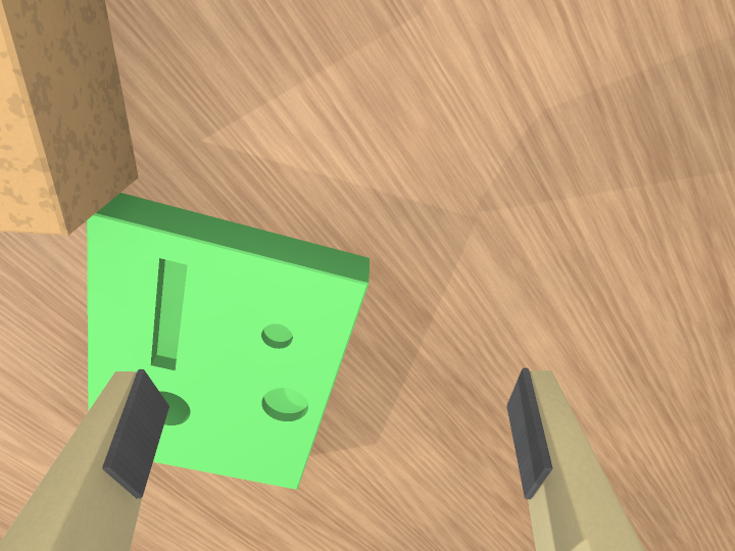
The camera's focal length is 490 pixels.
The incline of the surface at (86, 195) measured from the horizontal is 90°.
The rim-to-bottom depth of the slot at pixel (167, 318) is 0.005 metres.
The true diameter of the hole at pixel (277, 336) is 0.009 metres.
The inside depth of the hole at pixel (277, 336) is 0.003 metres.
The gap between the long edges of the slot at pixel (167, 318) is 0.007 metres.
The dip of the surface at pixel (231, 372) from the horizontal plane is 0°.
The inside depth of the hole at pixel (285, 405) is 0.003 metres.
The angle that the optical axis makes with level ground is 59°.
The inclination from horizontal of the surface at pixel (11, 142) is 0°.
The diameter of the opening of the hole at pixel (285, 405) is 0.015 metres.
